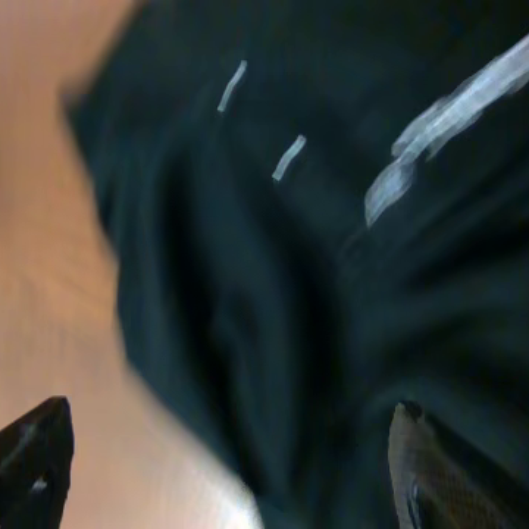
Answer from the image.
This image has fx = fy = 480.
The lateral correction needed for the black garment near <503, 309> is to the right.
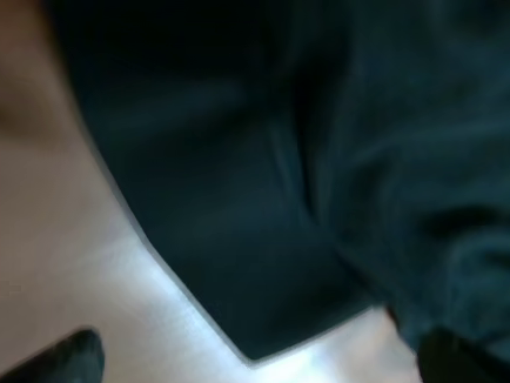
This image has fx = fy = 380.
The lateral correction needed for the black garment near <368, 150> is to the right.
